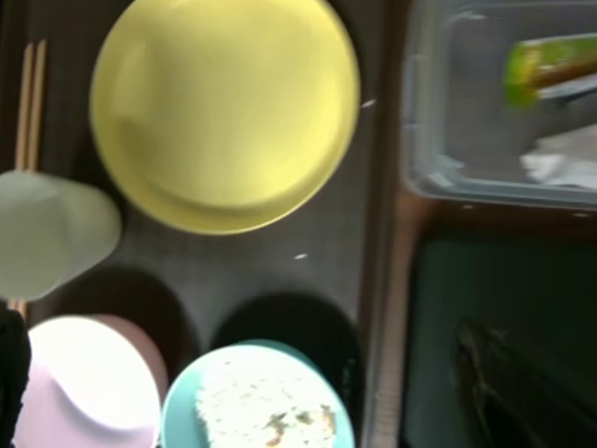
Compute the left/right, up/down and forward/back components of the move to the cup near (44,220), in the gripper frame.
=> 11.3 centimetres left, 6.6 centimetres down, 17.4 centimetres forward
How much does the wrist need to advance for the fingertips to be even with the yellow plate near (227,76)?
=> 26.8 centimetres
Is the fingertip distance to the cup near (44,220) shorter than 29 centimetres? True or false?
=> True
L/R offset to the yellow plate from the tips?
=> 0.7 centimetres left
